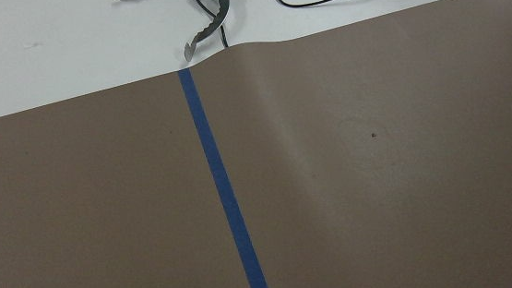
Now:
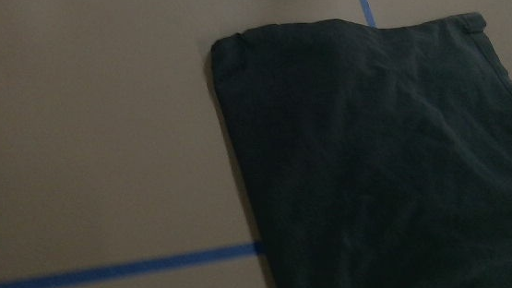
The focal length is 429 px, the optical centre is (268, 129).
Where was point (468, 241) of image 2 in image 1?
out of view
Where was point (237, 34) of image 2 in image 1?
out of view
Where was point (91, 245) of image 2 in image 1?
out of view
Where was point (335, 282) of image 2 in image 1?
out of view
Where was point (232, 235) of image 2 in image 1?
out of view
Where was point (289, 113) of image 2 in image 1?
out of view
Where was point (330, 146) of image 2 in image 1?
out of view
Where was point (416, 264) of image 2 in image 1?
out of view
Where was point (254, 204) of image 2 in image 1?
out of view
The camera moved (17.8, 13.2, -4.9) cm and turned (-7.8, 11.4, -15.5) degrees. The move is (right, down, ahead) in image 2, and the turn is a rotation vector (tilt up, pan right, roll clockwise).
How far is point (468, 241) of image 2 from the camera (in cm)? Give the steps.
Match in image 1: out of view, so can't triangulate
Depth by eye ≈ 38.0 cm
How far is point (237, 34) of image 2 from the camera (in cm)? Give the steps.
Match in image 1: out of view, so can't triangulate
Depth by eye ≈ 38.9 cm
